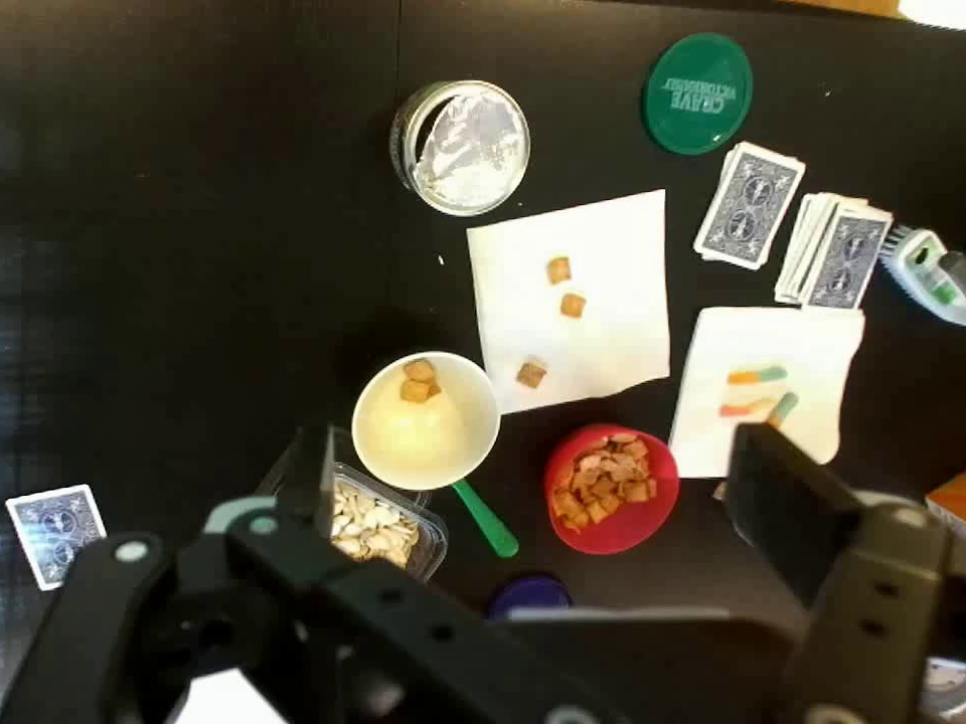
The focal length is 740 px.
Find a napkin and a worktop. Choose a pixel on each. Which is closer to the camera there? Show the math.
Napkin: pixel (603, 343), depth ≈ 63.1 cm
Worktop: pixel (201, 303), depth ≈ 56.1 cm
Compare the depths: 56.1 < 63.1
Closer: worktop
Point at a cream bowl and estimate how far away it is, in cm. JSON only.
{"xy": [437, 451], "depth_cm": 60.8}
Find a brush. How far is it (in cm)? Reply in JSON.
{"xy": [945, 283], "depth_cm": 64.5}
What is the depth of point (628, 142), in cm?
57.3
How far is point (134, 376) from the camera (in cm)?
57.1
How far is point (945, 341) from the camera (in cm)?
69.2
